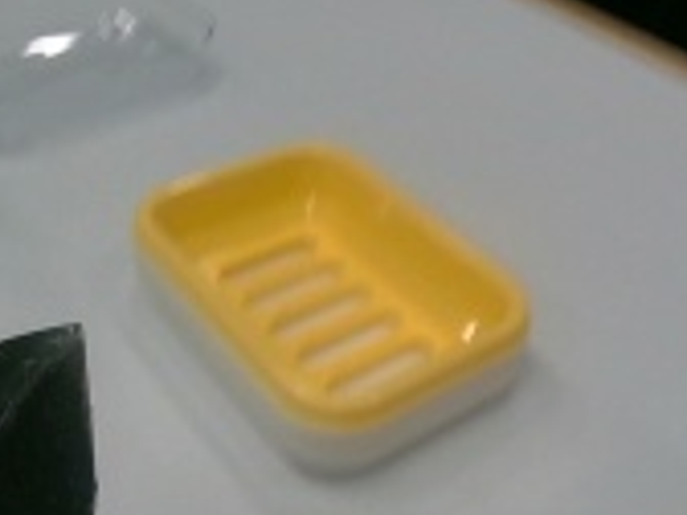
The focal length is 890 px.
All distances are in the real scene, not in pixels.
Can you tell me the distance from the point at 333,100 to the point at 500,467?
0.24 m

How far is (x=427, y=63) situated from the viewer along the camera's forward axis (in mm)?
506

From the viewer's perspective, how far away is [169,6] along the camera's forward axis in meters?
0.54

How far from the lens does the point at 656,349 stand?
1.090ft

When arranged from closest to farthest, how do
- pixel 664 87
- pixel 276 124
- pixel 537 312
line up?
pixel 537 312, pixel 276 124, pixel 664 87

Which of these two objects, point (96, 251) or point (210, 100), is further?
point (210, 100)

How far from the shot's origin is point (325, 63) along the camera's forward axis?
0.50 metres

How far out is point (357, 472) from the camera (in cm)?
27.8

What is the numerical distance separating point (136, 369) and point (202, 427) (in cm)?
3.5

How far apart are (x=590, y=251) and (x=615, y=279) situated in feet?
0.06

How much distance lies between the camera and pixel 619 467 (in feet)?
0.94

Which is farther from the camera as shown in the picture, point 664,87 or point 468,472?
point 664,87

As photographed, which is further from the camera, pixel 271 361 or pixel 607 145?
pixel 607 145

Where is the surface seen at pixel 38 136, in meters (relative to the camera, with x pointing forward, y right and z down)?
(0.419, -0.140, -0.055)

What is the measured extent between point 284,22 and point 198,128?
12.9 cm

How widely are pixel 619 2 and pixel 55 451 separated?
6.156 feet

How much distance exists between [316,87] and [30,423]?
0.41m

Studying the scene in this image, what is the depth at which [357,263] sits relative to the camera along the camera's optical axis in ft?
1.12

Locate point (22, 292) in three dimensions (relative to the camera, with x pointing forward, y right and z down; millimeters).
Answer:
(335, -119, 13)

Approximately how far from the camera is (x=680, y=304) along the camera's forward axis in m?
0.35

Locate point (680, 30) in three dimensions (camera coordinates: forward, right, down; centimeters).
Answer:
(178.0, 66.8, -44.7)

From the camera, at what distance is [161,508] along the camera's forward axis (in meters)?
0.26

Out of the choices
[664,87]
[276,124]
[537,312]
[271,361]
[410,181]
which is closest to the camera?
[271,361]
